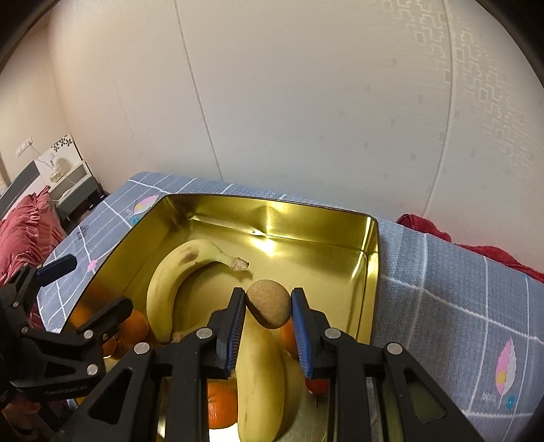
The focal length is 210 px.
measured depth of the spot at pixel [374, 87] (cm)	17
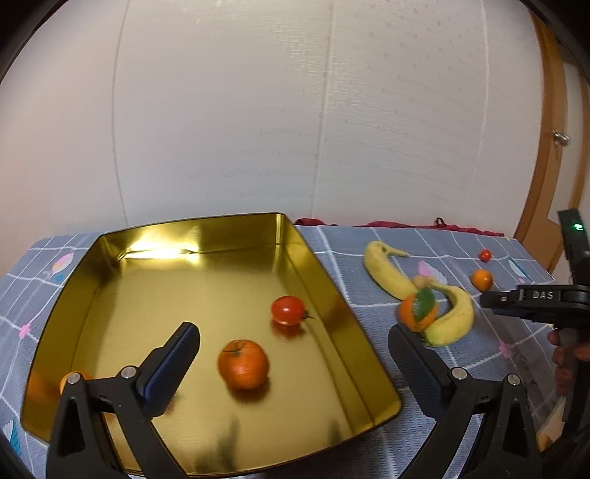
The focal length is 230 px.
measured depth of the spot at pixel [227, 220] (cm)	29
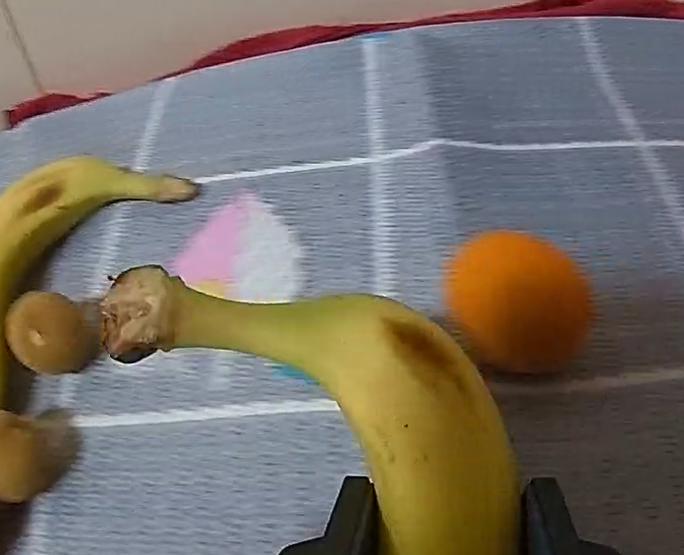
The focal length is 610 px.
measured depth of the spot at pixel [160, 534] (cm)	14
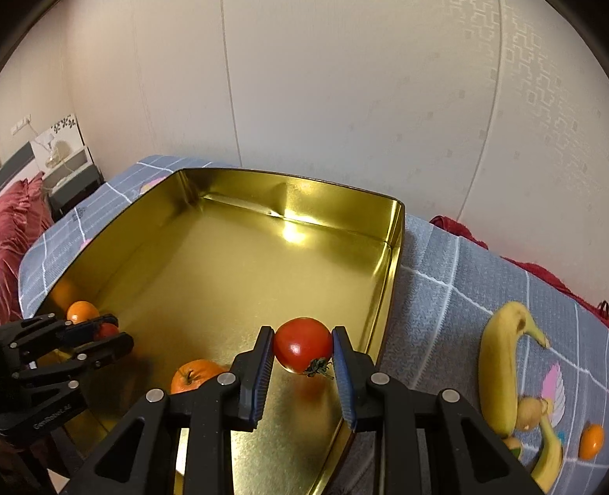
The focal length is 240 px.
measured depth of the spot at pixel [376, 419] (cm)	6
